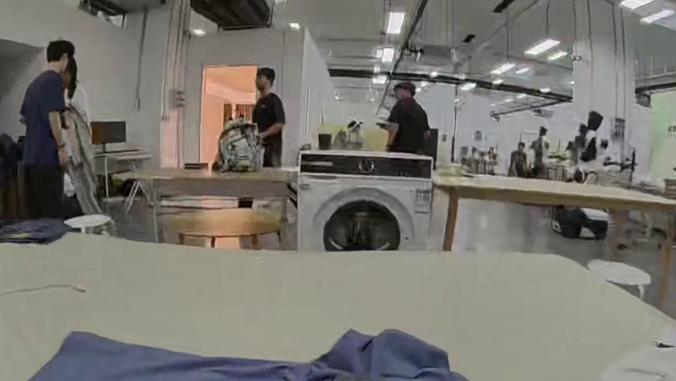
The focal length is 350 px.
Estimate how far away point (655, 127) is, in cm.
383.2
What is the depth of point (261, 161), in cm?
175.5
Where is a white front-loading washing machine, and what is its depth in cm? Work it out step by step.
Position in the image: (358, 201)
Edges: (297, 200), (431, 200)
Apparent span = 431 - 297 = 134 px
Actual span ≈ 58.5 cm
Depth = focal length · actual span / apparent span = 350 · 58.5 / 134 = 152.8 cm
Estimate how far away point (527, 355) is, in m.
0.508
